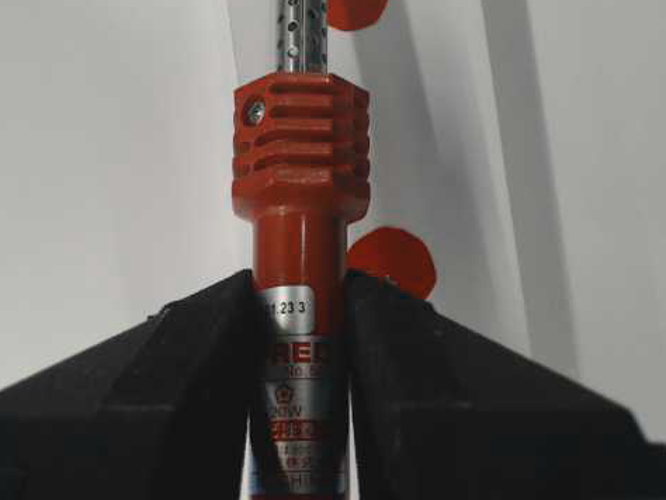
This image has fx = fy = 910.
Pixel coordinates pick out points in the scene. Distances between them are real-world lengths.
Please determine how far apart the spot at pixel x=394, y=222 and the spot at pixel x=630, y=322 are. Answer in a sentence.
The distance from the spot at pixel x=394, y=222 to the spot at pixel x=630, y=322 is 6.2 centimeters.
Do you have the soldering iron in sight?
Yes
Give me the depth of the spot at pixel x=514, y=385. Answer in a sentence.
The spot at pixel x=514, y=385 has a depth from the camera of 9.1 centimeters.
